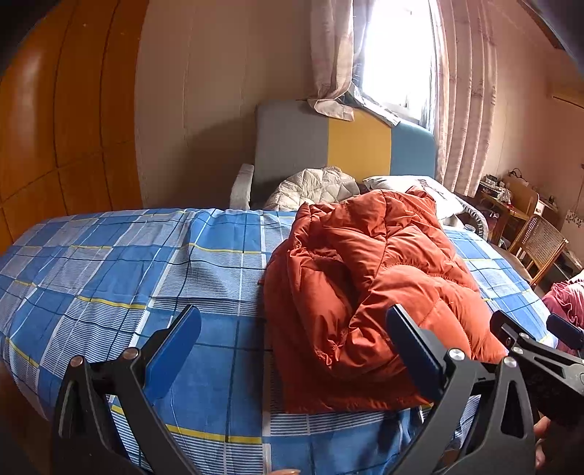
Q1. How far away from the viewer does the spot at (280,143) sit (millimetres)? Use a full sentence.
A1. The spot at (280,143) lies at roughly 1061 mm from the camera.

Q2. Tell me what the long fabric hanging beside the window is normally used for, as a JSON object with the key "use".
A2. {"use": "blocking light and giving privacy"}

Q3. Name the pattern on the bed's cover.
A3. plaid

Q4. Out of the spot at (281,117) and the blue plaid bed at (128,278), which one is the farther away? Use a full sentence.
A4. Of the spot at (281,117) and the blue plaid bed at (128,278), the one sitting further away is the spot at (281,117).

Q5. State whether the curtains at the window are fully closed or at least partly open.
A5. partly open

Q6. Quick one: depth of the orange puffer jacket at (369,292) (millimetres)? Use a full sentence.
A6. The distance between the camera and the orange puffer jacket at (369,292) comes out to 208 mm.

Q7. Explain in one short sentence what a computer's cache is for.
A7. A cache keeps frequently used data close at hand so it can be accessed faster.

